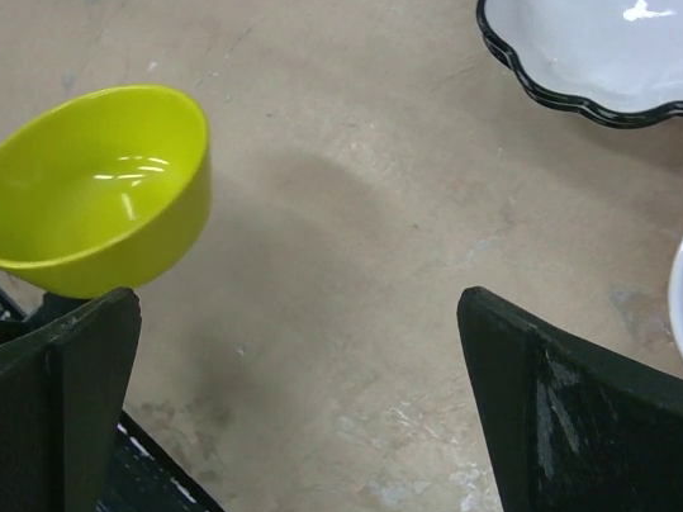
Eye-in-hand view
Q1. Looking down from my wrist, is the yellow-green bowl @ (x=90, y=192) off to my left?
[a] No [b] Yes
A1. b

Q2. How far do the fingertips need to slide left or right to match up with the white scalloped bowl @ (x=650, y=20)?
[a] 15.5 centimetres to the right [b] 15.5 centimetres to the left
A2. a

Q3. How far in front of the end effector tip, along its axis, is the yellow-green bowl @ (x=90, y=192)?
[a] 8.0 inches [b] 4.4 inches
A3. b

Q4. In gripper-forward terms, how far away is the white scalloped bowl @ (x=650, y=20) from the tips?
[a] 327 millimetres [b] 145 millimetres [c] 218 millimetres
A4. b

